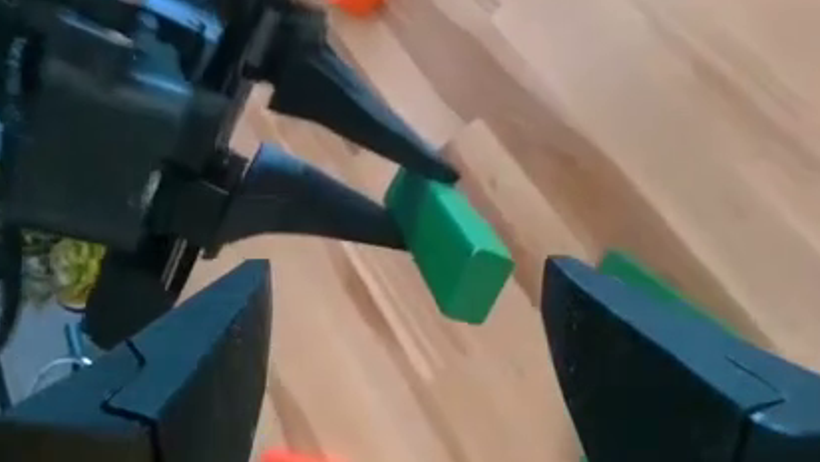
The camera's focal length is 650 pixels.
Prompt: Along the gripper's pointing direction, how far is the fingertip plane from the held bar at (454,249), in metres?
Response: 0.063 m

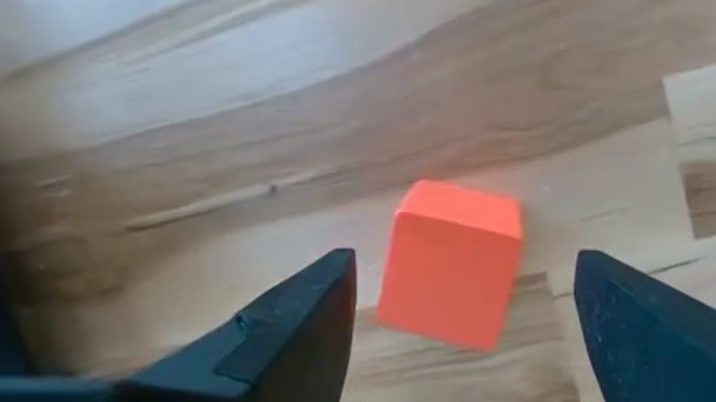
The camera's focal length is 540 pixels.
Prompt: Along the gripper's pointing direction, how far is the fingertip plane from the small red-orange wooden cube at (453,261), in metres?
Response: 0.014 m

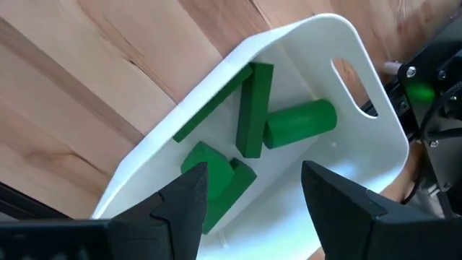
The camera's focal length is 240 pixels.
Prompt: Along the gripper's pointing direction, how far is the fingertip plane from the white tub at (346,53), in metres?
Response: 0.047 m

